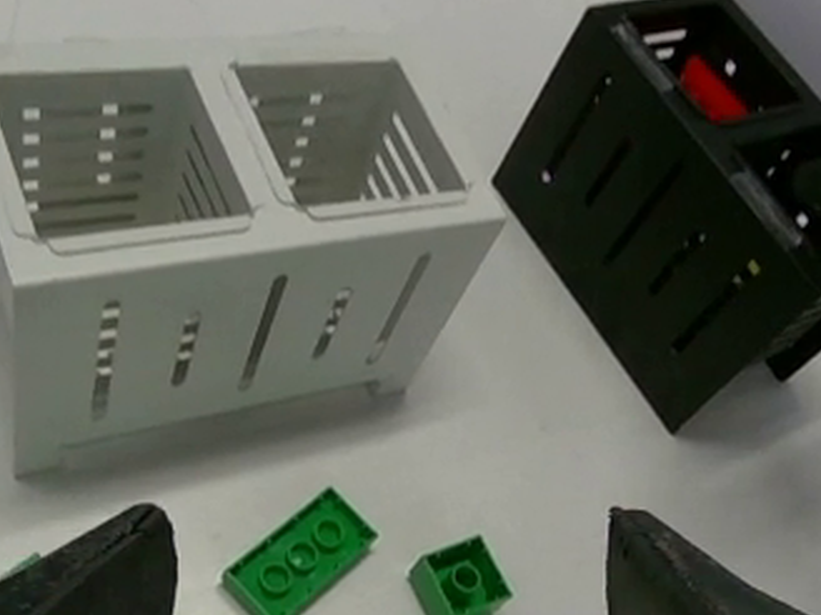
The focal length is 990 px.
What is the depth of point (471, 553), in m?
0.444
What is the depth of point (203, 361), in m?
0.388
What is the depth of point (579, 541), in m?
0.484
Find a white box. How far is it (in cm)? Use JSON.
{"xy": [153, 253], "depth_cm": 32.5}
